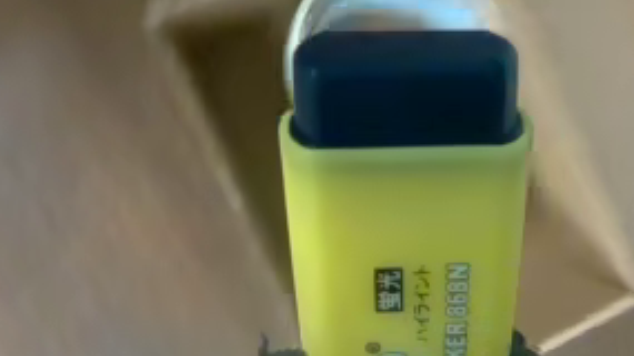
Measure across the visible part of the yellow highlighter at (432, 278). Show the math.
True size ≈ 2.5 cm
Edge pixels: (294, 278), (517, 278)
Apparent size = 517 - 294 = 223 px
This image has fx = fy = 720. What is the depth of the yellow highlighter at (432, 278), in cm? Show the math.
Depth = focal length × true size / apparent size = 720 × 2.5 / 223 = 8.1 cm
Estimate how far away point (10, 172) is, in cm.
35.5
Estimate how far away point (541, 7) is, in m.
0.31
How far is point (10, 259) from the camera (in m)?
0.35
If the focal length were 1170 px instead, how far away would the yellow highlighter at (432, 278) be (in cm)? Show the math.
Depth = focal length × true size / apparent size = 1170 × 2.5 / 223 = 13.1 cm
